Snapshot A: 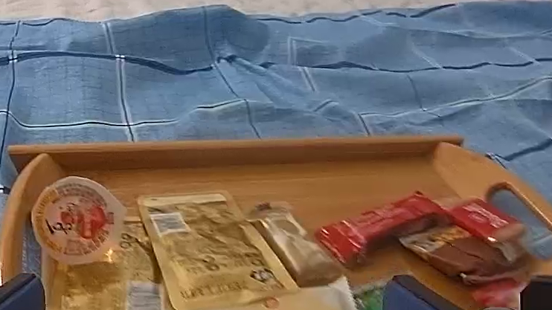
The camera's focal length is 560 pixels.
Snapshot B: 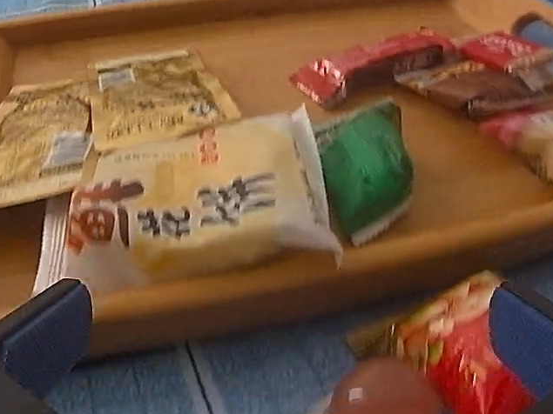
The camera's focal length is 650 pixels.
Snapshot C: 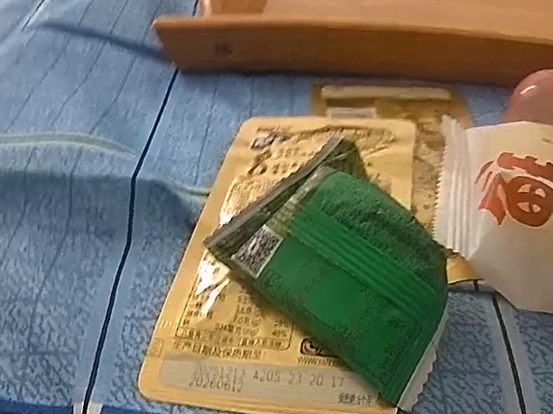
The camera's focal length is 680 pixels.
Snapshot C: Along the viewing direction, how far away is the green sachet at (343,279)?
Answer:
6.5 inches.
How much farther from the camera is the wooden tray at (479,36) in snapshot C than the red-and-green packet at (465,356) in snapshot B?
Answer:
3.9 inches.
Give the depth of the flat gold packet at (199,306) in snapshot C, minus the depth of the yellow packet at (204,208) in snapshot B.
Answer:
-1.7 inches.
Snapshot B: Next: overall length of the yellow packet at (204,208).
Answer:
3.7 inches.
